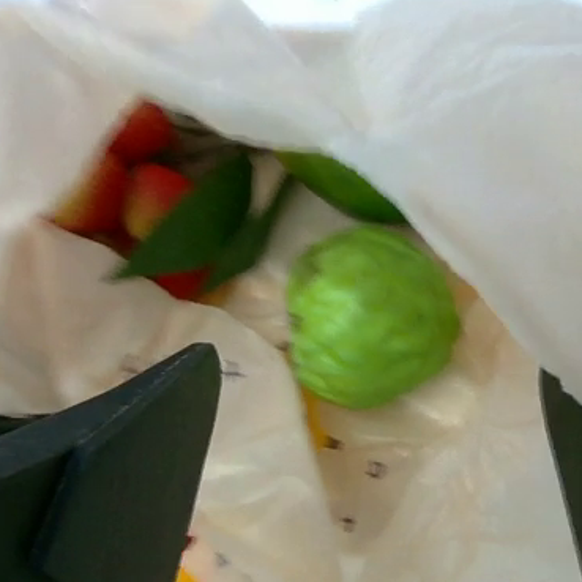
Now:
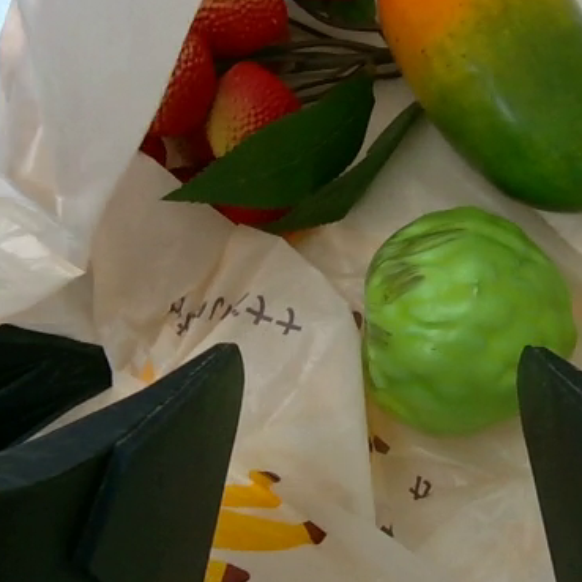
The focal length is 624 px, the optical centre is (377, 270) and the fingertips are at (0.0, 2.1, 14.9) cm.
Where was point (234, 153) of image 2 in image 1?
[151, 235]
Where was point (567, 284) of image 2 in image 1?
[440, 275]
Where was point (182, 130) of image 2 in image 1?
[108, 226]
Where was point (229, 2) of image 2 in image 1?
[129, 125]
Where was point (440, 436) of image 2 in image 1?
[369, 407]
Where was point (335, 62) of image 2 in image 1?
[216, 151]
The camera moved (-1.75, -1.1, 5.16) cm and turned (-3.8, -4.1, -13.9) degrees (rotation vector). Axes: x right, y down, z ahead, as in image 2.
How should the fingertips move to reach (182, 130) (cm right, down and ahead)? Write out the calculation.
Match in image 1: (108, 226)
Lens distortion: small
Corrected for the turn = (108, 226) rotated by (3.8, 4.1, 13.9) degrees = (180, 129)
Disparity in x = 180 - 182 = -2 px, too small to triangulate
Depth ~ 21.3 cm
Right of the camera = (x - centre x) * depth / focal length = (182 - 377) * 21.3 / 624 = -6.7 cm
Down from the camera = (y - centre y) * depth / focal length = (130 - 270) * 21.3 / 624 = -4.8 cm
From the fingertips = (right, down, depth) - fingertips = (-6.7, -4.8, 21.3) - (0.0, 2.1, 14.9) = (-6.7, -6.9, 6.4) cm
Would closing now pinch that exact spot? no
